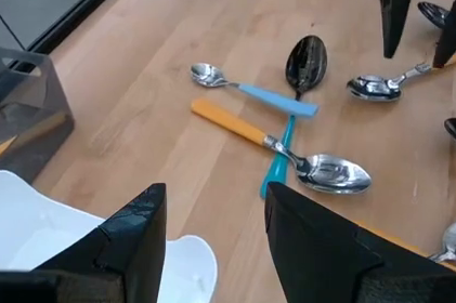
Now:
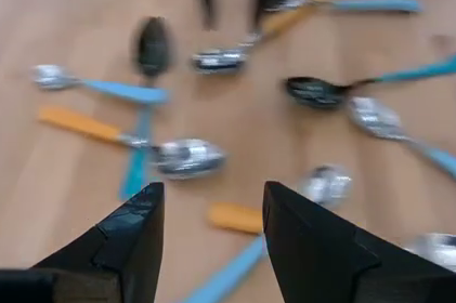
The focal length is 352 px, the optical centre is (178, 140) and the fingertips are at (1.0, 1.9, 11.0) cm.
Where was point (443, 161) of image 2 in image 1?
out of view
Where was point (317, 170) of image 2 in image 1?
out of view
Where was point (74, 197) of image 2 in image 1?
[214, 185]
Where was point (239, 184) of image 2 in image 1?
[380, 209]
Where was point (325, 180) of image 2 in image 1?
out of view
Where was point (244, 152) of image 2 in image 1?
[389, 180]
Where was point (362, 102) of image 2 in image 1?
out of view
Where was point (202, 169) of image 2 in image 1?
[344, 187]
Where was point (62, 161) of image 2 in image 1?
[206, 152]
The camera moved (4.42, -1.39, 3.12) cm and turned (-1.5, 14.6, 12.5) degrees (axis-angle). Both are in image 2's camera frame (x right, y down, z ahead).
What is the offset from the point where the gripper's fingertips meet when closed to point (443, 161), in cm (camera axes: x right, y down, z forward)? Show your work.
In image 1: out of view, so can't triangulate
Depth ≈ 26.2 cm
Right of the camera ≈ 20.0 cm
Down from the camera ≈ 1.6 cm
Offset = (right, down, depth) - fingertips = (20.0, 1.6, 26.2) - (1.0, 1.9, 11.0) = (19.0, -0.3, 15.2) cm
Between the fingers? no
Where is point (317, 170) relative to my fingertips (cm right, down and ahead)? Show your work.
In image 1: out of view, so can't triangulate
Depth ≈ 25.8 cm
Right of the camera = (x - centre x) · depth / focal length = (317 - 178) · 25.8 / 352 = 10.2 cm
Down from the camera = (y - centre y) · depth / focal length = (170 - 140) · 25.8 / 352 = 2.2 cm
Offset = (right, down, depth) - fingertips = (10.2, 2.2, 25.8) - (1.0, 1.9, 11.0) = (9.2, 0.3, 14.8) cm
Between the fingers? no
